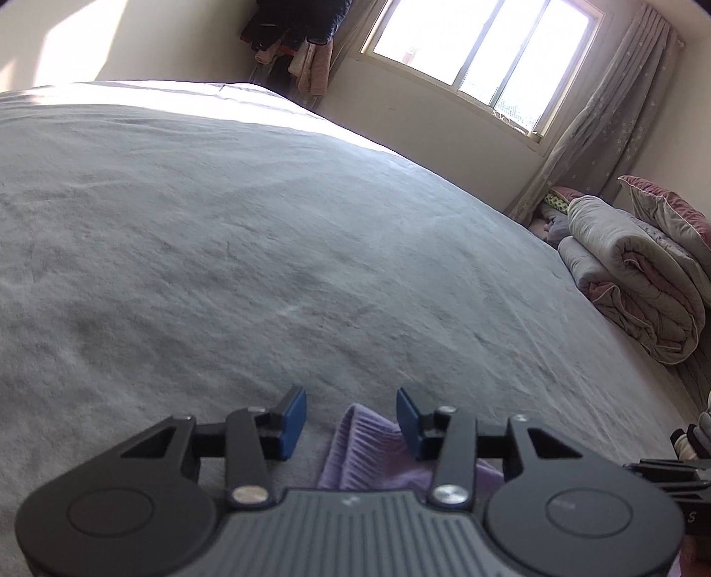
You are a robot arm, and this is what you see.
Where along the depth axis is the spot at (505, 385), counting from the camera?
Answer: 259 millimetres
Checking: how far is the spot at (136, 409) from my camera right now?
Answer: 115 millimetres
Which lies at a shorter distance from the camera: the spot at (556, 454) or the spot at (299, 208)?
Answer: the spot at (556, 454)
